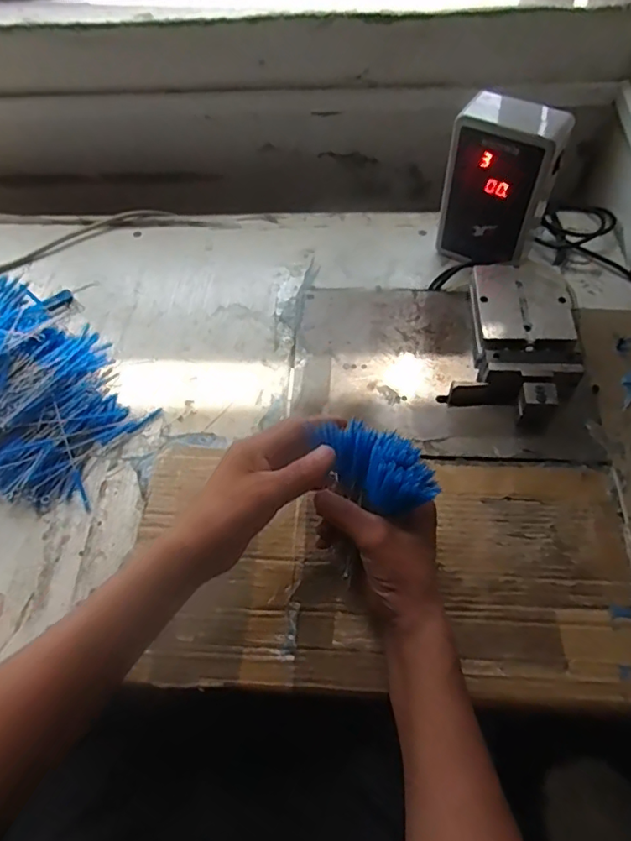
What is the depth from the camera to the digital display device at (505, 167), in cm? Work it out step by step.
Edge pixels: (521, 99), (475, 266)
Actual size parallel to the image plane ≈ 19.8 cm
Size in the image = √((521 - 475)² + (266 - 99)²) = 173 px
Focal length ≈ 550 px
Distance = focal length · actual size / size in the image = 550 · 19.8 / 173 = 62.9 cm
